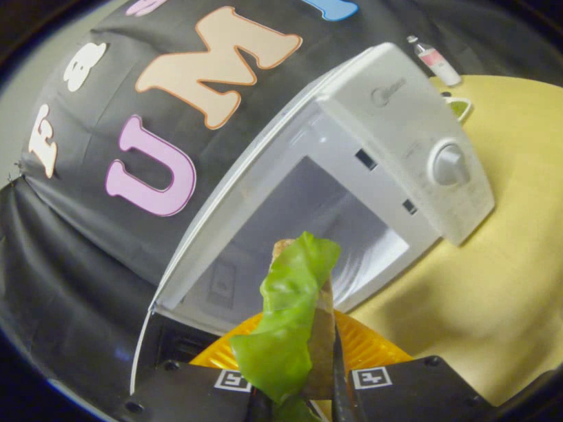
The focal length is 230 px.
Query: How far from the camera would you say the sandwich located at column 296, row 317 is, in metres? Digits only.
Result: 0.083
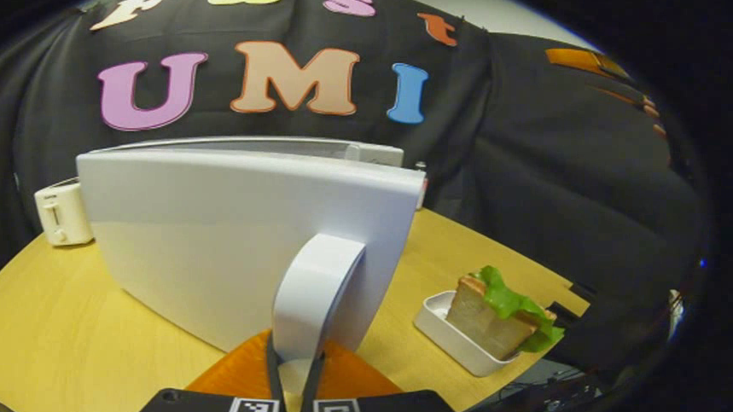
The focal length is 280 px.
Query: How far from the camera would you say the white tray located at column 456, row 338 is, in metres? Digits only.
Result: 0.272
